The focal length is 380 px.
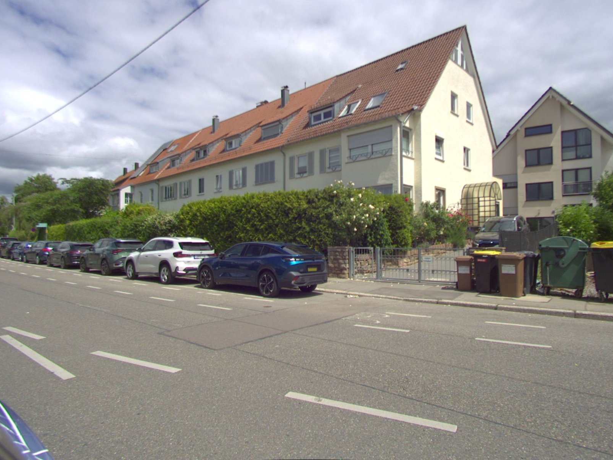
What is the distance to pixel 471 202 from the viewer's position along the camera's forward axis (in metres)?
24.0

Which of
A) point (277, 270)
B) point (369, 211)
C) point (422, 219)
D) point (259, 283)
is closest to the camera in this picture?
point (277, 270)

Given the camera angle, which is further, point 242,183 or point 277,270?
point 242,183

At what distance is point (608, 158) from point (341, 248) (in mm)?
27179

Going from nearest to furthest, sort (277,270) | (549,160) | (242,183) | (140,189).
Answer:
(277,270) → (242,183) → (549,160) → (140,189)

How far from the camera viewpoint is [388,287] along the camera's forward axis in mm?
11516

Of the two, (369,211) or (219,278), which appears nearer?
(219,278)

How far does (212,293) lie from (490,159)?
904 inches

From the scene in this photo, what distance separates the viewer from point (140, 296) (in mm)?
10438

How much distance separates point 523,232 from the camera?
12337 millimetres

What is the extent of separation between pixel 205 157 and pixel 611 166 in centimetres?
3325

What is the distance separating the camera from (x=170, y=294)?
10.8 metres

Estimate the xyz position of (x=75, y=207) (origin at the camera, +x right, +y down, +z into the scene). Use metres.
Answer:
(-23.72, -2.28, 39.58)

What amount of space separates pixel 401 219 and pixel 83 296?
38.2 feet

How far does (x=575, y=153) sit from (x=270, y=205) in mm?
26971

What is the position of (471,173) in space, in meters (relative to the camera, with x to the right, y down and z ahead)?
(10.52, -3.51, 24.16)

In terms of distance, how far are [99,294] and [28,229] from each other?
44.3m

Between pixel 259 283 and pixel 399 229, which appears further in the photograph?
pixel 399 229

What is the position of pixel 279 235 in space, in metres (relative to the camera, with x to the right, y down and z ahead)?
(-1.08, 0.20, 15.20)

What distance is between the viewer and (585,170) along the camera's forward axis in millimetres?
29212

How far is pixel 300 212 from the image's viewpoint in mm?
14599

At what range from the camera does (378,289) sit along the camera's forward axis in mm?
11311

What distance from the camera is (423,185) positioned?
1956 cm
